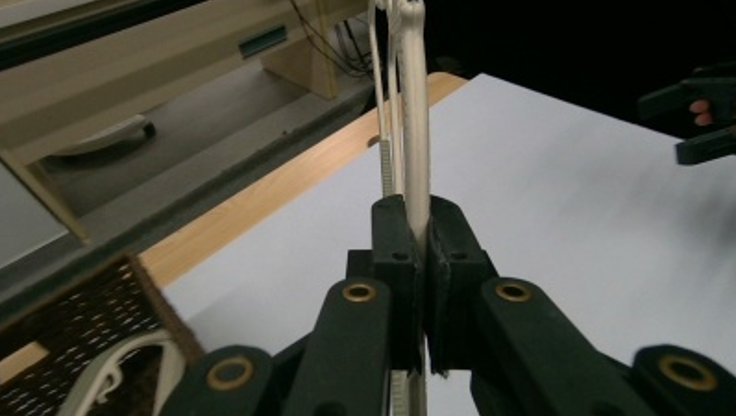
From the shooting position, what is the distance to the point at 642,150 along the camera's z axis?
1.760ft

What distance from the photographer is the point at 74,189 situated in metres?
1.575

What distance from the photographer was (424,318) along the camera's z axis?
8.6 centimetres

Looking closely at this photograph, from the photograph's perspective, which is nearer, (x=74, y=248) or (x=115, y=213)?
(x=74, y=248)

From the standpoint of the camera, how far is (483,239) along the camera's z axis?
1.524 feet

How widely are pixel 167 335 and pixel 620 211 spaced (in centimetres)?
51.7

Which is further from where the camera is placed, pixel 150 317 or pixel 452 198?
pixel 452 198

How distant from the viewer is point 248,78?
6.882 feet

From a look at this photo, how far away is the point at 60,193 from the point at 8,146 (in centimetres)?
47.4

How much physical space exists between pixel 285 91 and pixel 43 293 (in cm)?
125.3

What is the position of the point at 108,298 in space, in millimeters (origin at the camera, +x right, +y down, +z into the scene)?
(-227, 79, 349)

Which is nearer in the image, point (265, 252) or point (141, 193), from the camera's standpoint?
point (265, 252)

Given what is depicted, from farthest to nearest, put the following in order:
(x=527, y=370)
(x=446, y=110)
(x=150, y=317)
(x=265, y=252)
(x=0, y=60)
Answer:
(x=0, y=60)
(x=446, y=110)
(x=265, y=252)
(x=150, y=317)
(x=527, y=370)

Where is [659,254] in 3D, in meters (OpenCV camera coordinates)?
(0.312, 0.049, 0.425)

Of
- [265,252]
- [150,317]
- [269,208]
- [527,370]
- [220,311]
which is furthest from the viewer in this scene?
[269,208]

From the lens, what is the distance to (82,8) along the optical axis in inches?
43.15

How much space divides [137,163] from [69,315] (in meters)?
1.531

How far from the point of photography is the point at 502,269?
1.424 feet

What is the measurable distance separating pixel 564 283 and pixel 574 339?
39.7 cm

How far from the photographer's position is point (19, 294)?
1.244m

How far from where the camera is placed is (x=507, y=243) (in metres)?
0.457

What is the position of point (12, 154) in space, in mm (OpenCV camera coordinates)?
(-1029, -155, 1155)

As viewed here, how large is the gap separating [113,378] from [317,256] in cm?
22.3
